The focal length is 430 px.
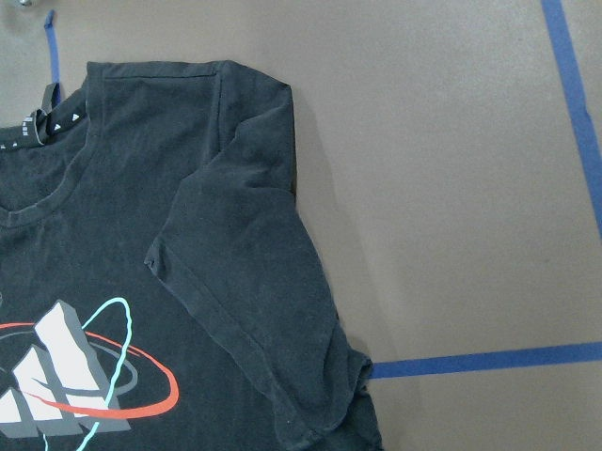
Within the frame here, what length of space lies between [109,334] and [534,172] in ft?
1.10

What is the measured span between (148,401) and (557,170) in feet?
1.08

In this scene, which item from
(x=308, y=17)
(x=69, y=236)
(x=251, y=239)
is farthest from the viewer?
(x=69, y=236)

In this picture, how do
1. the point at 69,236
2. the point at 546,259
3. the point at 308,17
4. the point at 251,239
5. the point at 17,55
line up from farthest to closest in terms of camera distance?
1. the point at 17,55
2. the point at 69,236
3. the point at 308,17
4. the point at 251,239
5. the point at 546,259

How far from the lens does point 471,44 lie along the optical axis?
0.27 meters

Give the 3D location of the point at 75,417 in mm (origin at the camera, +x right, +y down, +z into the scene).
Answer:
(-190, 163, 364)

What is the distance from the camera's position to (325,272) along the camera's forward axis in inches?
11.62

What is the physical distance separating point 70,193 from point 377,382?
30.1cm

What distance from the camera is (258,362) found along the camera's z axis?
0.29 metres

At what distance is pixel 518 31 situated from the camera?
0.869ft

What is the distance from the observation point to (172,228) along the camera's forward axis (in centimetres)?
33.3

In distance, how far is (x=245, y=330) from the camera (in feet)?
0.99

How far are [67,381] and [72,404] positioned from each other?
0.76 inches

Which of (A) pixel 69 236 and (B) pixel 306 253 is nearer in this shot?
(B) pixel 306 253

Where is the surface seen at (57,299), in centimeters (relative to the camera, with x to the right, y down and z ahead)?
(-21.4, 6.6, 38.1)

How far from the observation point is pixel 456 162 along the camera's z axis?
0.27 meters

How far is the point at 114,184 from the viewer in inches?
14.39

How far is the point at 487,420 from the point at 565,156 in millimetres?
159

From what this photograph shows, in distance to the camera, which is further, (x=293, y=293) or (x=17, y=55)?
(x=17, y=55)

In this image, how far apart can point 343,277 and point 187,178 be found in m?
0.13

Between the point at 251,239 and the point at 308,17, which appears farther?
the point at 308,17

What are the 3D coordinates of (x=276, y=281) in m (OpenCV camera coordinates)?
(-0.017, 0.037, 0.283)

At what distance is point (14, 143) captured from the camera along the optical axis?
0.41 meters
